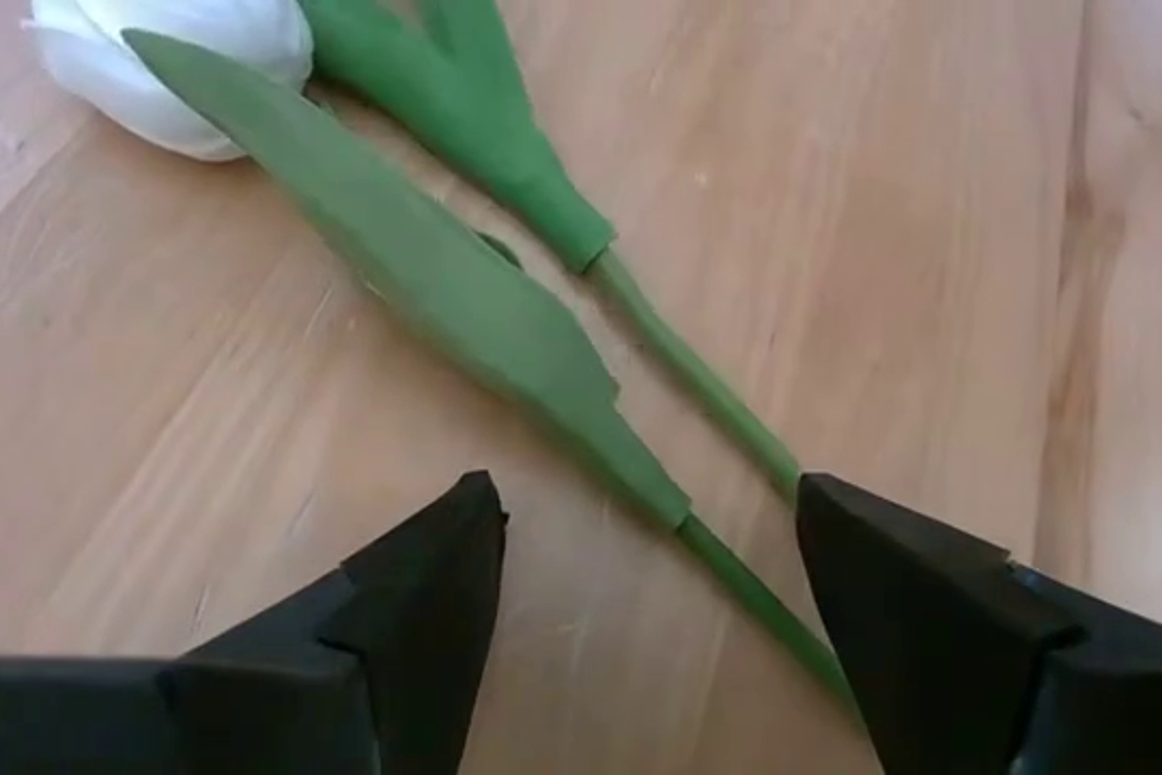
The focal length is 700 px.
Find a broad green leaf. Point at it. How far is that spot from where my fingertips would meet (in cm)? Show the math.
Where the fingertips would meet: at (644, 516), depth ≈ 11.0 cm
Broad green leaf: at (468, 300), depth ≈ 10.1 cm
Forward = object depth - fingertip depth = 10.1 - 11.0 = -0.9 cm
Right of the fingertips ≈ -2.6 cm
Down from the fingertips ≈ -3.3 cm
Distance = sqrt(forward^2 + right^2 + down^2) = sqrt((-0.9)^2 + (-2.6)^2 + (-3.3)^2) = 4.3 cm
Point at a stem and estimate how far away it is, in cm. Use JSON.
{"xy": [719, 401], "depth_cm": 11.2}
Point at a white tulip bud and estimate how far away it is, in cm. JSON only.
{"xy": [257, 31], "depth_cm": 11.3}
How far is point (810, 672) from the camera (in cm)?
10.0
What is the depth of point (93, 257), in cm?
11.1
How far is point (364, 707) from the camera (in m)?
0.060
